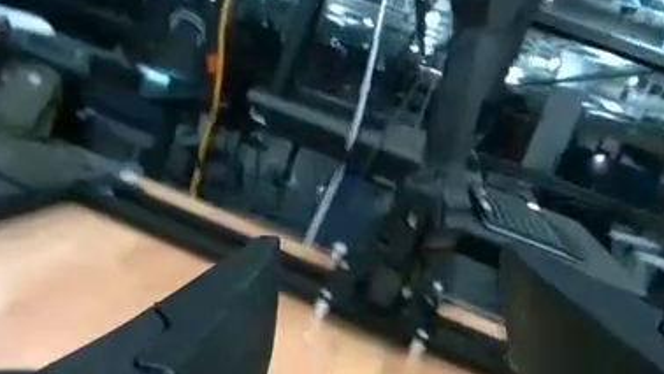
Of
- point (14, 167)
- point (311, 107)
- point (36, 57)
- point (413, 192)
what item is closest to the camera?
point (413, 192)

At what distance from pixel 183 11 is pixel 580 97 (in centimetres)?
239.4

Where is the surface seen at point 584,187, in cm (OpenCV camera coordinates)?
(154.0, -0.2, 345.8)

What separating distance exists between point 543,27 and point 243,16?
182.7 centimetres

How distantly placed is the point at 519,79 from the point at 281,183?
5.198ft

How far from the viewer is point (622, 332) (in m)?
0.07

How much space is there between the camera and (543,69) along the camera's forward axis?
3433mm

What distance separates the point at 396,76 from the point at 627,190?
1.57 metres

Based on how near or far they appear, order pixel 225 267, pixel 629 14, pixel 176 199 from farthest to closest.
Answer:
pixel 629 14, pixel 176 199, pixel 225 267

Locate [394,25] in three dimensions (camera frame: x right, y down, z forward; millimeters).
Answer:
(355, -923, 3206)

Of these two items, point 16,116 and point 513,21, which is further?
point 16,116

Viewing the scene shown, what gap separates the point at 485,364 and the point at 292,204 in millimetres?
2738

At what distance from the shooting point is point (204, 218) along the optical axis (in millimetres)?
707

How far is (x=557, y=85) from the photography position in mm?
3425

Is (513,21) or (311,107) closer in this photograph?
(513,21)

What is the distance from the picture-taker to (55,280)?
483 millimetres

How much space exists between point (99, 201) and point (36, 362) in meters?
0.30

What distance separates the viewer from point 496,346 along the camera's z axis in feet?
2.04

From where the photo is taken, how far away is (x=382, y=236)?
59.6 centimetres

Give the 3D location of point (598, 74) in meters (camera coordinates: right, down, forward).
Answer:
(1.604, -0.679, 3.378)

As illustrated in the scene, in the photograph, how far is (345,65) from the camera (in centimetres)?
291.8

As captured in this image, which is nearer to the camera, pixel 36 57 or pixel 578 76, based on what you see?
pixel 36 57

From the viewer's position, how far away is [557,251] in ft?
3.24
